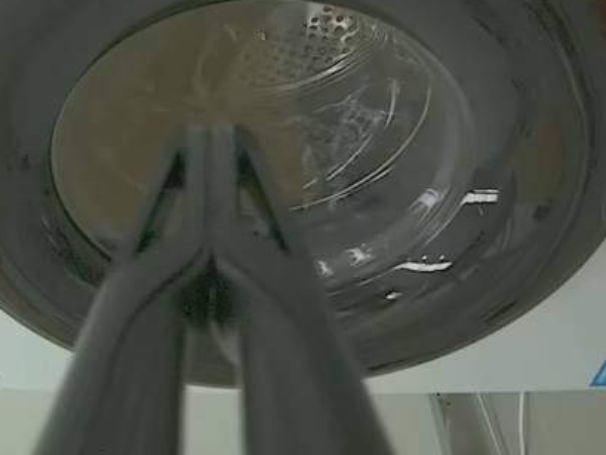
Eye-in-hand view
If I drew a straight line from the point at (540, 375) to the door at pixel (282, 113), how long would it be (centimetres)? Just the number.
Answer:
40.4
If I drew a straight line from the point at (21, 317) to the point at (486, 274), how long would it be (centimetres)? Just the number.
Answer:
37.5
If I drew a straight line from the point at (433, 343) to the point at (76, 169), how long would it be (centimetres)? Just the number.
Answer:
33.5
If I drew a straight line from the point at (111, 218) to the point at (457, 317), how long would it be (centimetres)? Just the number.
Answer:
29.5
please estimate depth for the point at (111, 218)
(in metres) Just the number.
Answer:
0.581
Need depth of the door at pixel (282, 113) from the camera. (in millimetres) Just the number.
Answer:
551
